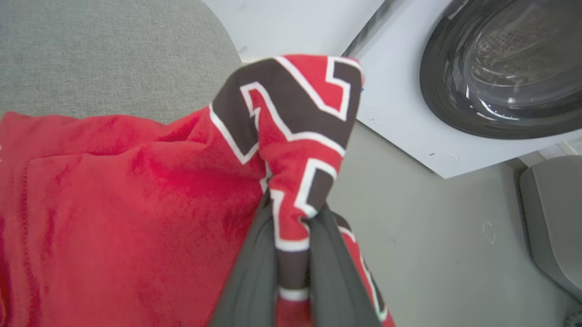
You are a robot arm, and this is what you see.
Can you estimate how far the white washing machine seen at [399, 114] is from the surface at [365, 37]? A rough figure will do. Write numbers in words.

Twenty-six centimetres

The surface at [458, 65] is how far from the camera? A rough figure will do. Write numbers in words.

Forty-eight centimetres

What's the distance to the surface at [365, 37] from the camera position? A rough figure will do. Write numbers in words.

Fifty-nine centimetres

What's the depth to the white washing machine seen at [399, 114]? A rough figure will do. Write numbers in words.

Seventy-one centimetres

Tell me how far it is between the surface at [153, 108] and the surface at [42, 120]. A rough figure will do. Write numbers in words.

Six centimetres

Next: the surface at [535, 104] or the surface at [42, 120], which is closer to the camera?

The surface at [42, 120]

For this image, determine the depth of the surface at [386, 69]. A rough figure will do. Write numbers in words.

Sixty-one centimetres

